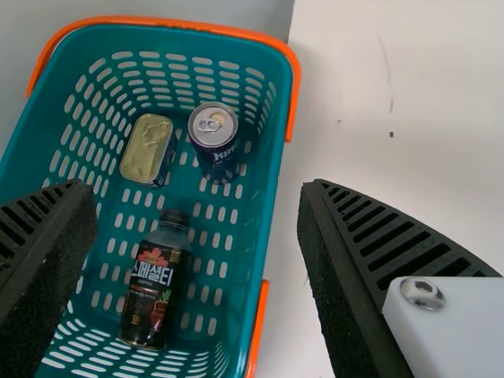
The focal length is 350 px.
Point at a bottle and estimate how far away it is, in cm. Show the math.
Position in the image: (153, 289)
Edge pixels: (138, 347), (178, 211)
Size in the image = sqrt((178 - 138)^2 + (347 - 211)^2) = 142 px
Physical size ≈ 16.2 cm
Depth = focal length * physical size / size in the image = 350 * 16.2 / 142 = 39.9 cm
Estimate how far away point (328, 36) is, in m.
0.427
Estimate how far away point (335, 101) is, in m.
0.398
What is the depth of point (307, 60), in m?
0.418
